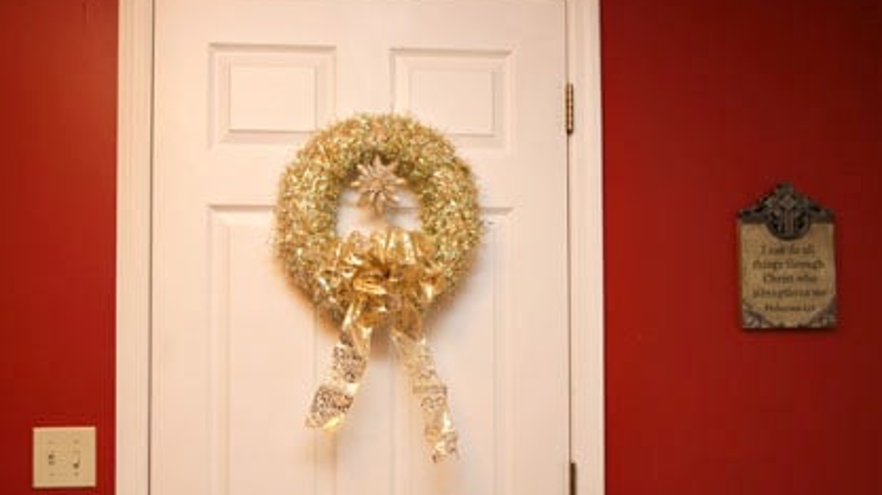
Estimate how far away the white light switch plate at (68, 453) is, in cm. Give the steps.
Edge pixels: (31, 457), (96, 457)
Real span ~ 12.4 cm
Apparent span = 96 - 31 = 65 px
Focal length ~ 670 px
Distance from the camera = focal length * real span / apparent span = 670 * 12.4 / 65 = 127.8 cm
